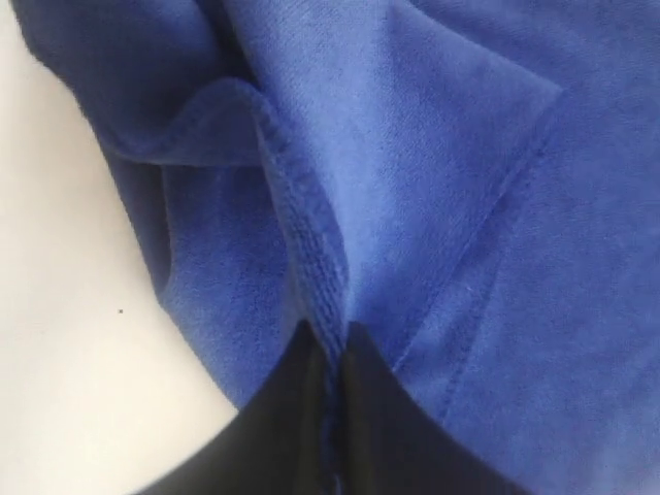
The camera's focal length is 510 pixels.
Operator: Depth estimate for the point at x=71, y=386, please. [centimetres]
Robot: I'd say 22.8 centimetres.
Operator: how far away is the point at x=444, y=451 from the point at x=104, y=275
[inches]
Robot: About 7.5 inches, straight-line.
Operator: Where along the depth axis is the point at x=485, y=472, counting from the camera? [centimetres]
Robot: Roughly 6.4 centimetres.
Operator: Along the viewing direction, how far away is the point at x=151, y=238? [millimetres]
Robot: The camera is 204 millimetres from the point at x=151, y=238.
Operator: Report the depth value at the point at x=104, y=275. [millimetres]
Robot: It's 223 millimetres away.
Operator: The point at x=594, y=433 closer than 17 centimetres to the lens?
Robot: No.
